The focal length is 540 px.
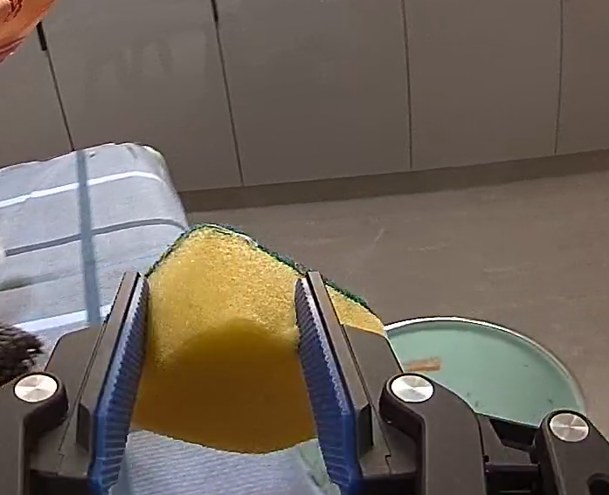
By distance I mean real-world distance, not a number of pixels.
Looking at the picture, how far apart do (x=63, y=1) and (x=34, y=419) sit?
1264mm

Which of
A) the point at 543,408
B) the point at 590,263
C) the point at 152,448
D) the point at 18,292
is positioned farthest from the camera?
the point at 590,263

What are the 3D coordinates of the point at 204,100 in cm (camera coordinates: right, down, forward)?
(-23.1, -34.3, 121.8)

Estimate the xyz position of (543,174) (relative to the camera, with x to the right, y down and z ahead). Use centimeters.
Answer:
(65.0, -17.2, 135.2)

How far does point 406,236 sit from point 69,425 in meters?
1.201

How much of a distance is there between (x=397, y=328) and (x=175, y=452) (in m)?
0.248

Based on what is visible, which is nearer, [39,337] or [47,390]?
[47,390]

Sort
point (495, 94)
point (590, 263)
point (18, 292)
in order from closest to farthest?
point (18, 292) → point (590, 263) → point (495, 94)

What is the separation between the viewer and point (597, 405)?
0.781m

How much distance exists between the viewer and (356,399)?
0.263 feet

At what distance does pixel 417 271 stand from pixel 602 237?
0.462 m

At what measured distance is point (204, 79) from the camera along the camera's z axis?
1.187m

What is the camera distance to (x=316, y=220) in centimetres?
133.1

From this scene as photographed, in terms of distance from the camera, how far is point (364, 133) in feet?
4.171

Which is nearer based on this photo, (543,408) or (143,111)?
(543,408)

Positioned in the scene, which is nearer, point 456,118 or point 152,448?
point 152,448

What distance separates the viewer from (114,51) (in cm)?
113.9

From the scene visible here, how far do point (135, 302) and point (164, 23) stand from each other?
115.8cm

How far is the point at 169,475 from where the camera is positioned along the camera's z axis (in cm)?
23.1

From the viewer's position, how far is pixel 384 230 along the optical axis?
126.1 cm

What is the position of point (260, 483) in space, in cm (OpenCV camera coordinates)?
(-1.6, 10.7, 22.7)

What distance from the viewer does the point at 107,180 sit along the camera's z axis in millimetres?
503

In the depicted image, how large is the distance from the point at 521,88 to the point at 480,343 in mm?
968
